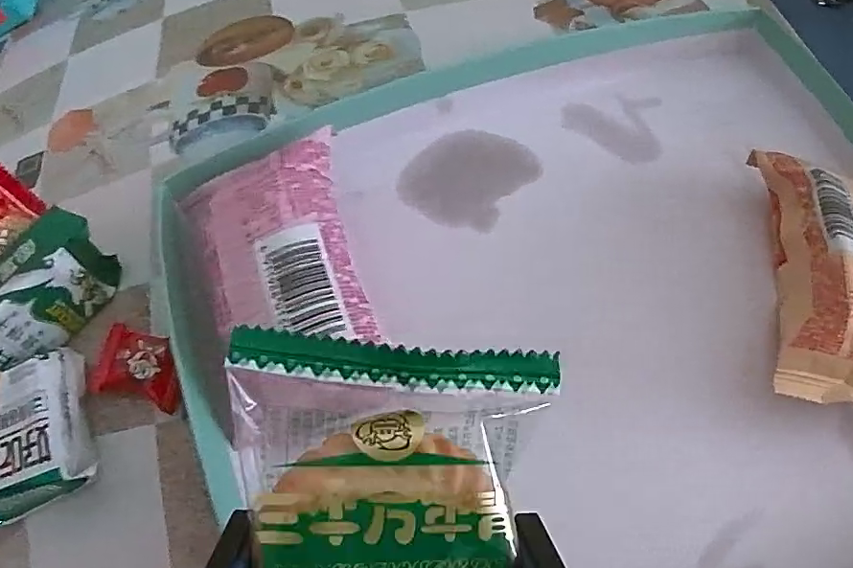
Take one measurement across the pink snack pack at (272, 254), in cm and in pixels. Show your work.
True size ≈ 4.6 cm
Edges: (205, 271), (346, 236)
Apparent size = √((346 - 205)² + (271 - 236)²) = 145 px
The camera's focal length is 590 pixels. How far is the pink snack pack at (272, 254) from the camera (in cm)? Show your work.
Distance from the camera = focal length · true size / apparent size = 590 · 4.6 / 145 = 18.7 cm
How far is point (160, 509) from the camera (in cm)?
19.8
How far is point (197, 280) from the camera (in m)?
0.191
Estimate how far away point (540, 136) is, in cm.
22.2
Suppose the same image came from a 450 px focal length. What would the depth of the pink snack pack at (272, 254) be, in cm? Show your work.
Distance from the camera = focal length · true size / apparent size = 450 · 4.6 / 145 = 14.3 cm
